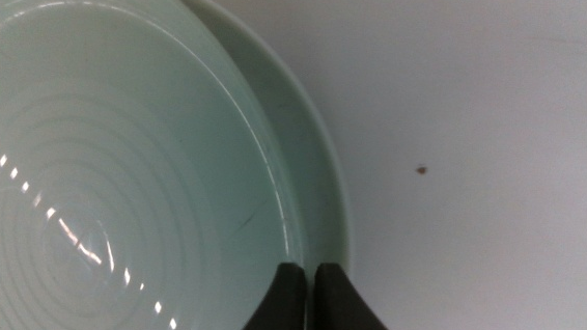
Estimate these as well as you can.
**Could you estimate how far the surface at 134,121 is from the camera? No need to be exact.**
The range from the camera to the surface at 134,121 is 6 inches.

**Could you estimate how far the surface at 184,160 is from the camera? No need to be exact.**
The range from the camera to the surface at 184,160 is 6 inches.

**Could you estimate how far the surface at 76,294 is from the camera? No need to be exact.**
The range from the camera to the surface at 76,294 is 6 inches.

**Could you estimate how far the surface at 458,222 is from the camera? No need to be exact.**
The range from the camera to the surface at 458,222 is 7 inches.

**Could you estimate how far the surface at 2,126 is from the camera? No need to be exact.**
The range from the camera to the surface at 2,126 is 6 inches.

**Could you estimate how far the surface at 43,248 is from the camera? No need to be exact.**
The range from the camera to the surface at 43,248 is 6 inches.

